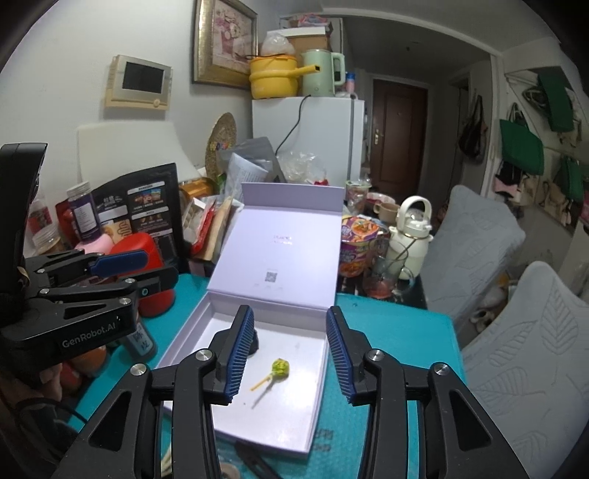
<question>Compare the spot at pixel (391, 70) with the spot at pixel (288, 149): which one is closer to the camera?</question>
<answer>The spot at pixel (288, 149)</answer>
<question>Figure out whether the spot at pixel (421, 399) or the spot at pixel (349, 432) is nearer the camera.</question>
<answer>The spot at pixel (421, 399)</answer>
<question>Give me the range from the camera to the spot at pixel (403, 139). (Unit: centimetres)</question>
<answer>Approximately 299.7 centimetres</answer>
